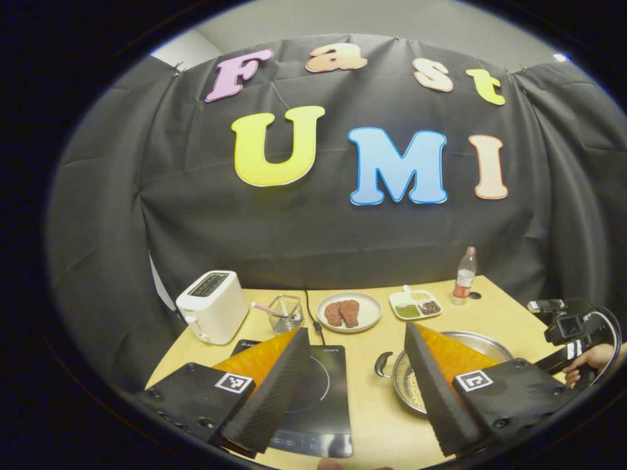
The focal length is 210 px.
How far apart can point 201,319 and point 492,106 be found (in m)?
1.463

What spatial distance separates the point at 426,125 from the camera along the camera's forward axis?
0.607 metres

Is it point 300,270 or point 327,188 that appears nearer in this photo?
point 327,188

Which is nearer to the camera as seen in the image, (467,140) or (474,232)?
(467,140)

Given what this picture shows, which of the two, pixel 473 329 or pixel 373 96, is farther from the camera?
pixel 373 96

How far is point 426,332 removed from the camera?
11.6 centimetres

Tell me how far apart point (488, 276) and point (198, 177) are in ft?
4.688

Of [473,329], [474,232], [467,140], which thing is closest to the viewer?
[473,329]

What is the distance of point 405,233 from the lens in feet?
2.416

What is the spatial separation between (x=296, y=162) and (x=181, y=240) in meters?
0.663

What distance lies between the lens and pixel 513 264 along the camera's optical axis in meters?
0.682

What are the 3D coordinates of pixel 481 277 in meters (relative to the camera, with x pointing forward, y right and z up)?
(0.712, 0.756, -0.223)

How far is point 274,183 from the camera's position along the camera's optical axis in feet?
2.419

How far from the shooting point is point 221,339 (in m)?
0.513

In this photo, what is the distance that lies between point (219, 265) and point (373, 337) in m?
0.709

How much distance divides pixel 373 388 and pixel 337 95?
1038 mm

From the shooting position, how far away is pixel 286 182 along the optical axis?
73.2 centimetres

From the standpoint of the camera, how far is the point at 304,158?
70.0cm

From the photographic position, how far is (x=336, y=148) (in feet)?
2.231

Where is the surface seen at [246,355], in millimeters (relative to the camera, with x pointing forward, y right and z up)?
(105, -46, -83)

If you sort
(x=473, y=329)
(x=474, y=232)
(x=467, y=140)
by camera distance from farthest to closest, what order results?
(x=474, y=232) > (x=467, y=140) > (x=473, y=329)

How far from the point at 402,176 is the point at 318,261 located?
1.593 ft

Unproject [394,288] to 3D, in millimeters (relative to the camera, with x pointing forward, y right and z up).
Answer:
(784, 324, -253)
